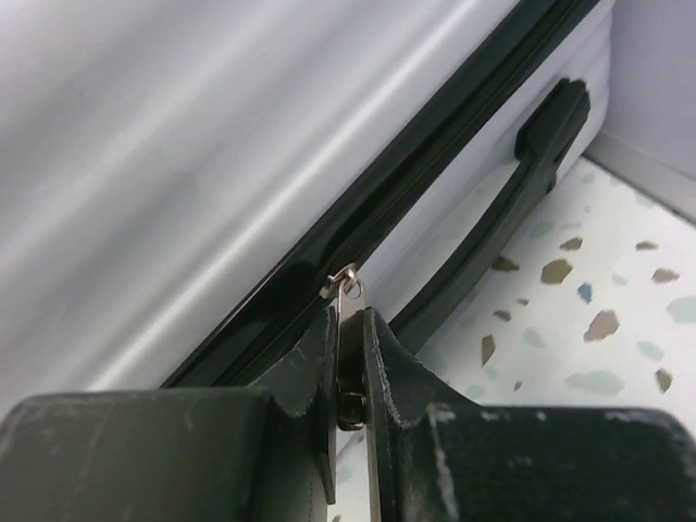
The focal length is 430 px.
**Tell me whether point (122,285) is closer to the camera than point (569,325). True or false?**
true

**Find the depth of point (567,256). Measure in mm. Roughly is fine. Number only.**
249

**does point (519,295) sit further than 570 mm away from the lens
True or false?**
false

**What distance separates point (622,30) from the camera? Measure in mm. Roughly is fine. Number only.**
229

**Report the depth value at point (611,171). Measure in mm. Roughly is fine. Number only.**
269

**Determine the distance from point (519,295) to point (622,30). Measure in mm. Roughly is fine. Number only.**
154

**Tell me the distance from the viewpoint to point (668,168). Measure in mm. Roughly is fine. Number only.**
253

